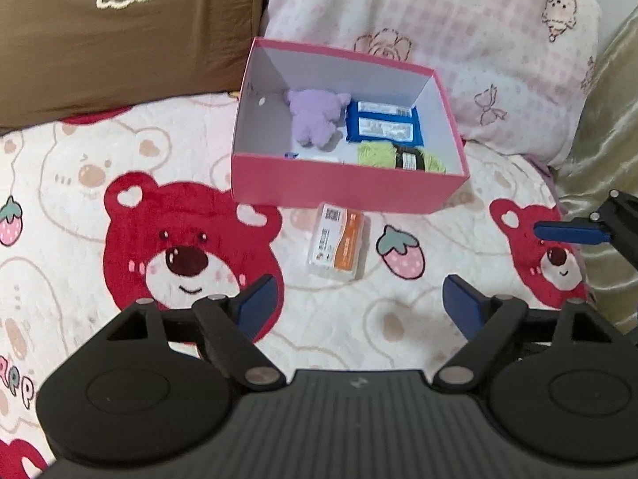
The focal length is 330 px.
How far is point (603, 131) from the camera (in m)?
0.729
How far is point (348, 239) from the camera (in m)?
0.395
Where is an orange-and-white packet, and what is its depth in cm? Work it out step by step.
Pixel: (338, 242)
Edge pixels: (312, 236), (360, 248)
Size in pixels = √((360 - 312)² + (248 - 236)²) = 49 px
Physical size ≈ 5.9 cm
Distance = focal length · physical size / size in pixels = 330 · 5.9 / 49 = 39.7 cm
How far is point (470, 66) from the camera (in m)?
0.504
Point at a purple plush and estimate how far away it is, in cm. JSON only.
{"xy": [316, 118], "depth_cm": 45.9}
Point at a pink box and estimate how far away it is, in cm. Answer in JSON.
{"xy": [349, 184], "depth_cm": 38.4}
